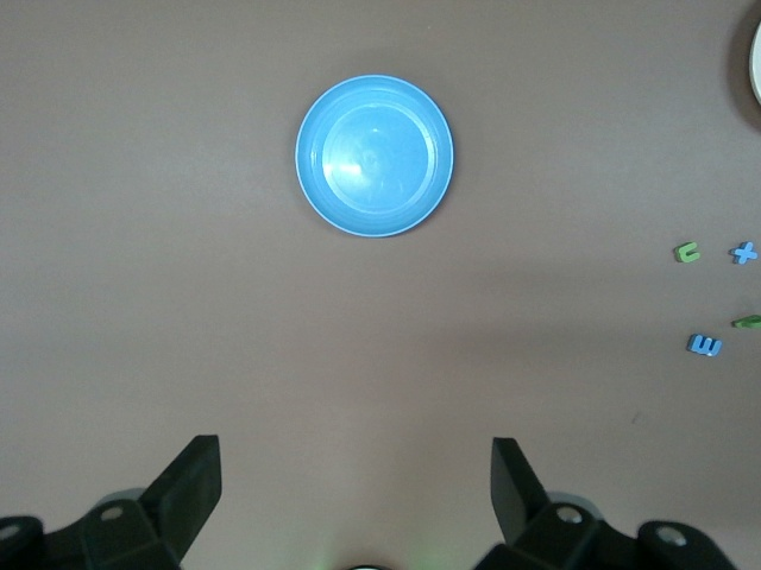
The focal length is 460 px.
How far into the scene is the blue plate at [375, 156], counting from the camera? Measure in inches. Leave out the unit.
23.6

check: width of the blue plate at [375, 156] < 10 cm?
No

